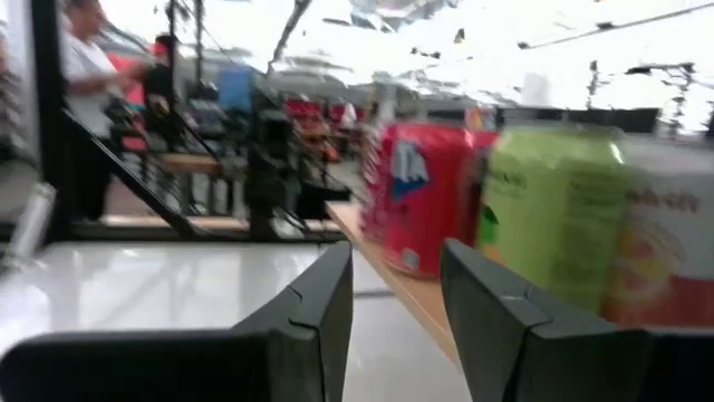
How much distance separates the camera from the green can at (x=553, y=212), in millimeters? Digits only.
175
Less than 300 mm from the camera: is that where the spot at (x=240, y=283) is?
no
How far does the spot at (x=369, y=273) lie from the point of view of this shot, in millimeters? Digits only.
649
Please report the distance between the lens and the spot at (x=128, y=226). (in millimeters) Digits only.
703
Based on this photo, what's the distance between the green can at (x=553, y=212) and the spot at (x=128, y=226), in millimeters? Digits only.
756
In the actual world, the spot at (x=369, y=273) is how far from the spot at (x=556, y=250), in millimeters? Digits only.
489
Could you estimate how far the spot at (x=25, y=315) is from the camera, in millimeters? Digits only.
417
